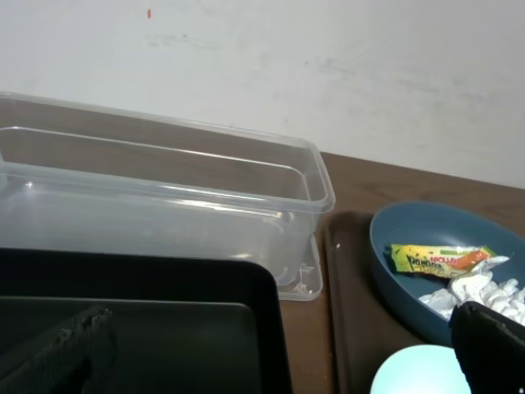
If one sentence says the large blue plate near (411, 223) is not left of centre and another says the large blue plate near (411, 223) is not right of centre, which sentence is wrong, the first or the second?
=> the second
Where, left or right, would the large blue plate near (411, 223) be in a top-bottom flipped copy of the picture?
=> right
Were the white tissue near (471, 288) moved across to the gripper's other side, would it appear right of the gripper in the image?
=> no
